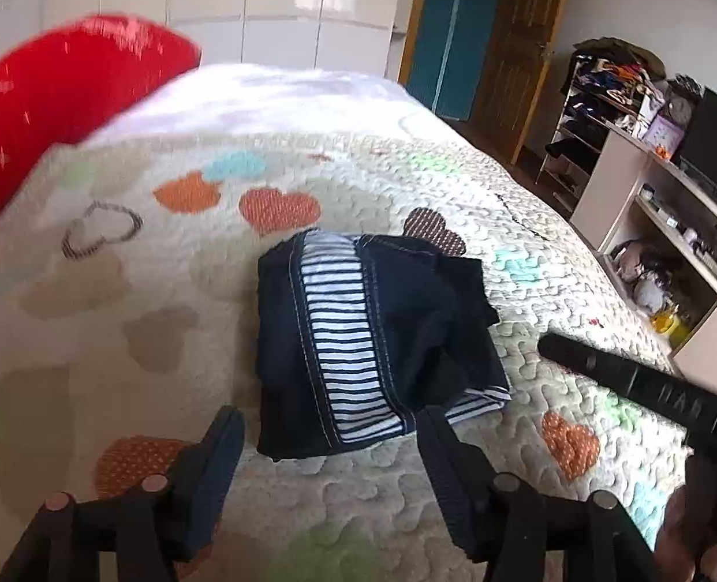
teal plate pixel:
no teal plate in this image
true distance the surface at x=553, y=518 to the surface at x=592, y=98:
2.35 m
